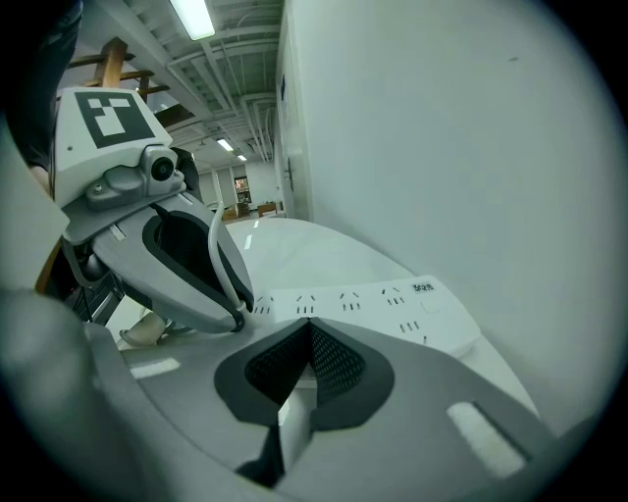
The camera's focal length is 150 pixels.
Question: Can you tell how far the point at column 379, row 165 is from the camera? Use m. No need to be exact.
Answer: roughly 0.22 meters

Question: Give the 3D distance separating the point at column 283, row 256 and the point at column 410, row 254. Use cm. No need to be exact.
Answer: roughly 23 centimeters

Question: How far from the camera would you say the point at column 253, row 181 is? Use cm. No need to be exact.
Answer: roughly 362 centimeters

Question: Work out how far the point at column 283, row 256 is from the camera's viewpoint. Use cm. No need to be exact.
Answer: roughly 30 centimeters

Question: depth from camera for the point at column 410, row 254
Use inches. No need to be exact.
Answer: roughly 8 inches

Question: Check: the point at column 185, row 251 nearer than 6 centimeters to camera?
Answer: no

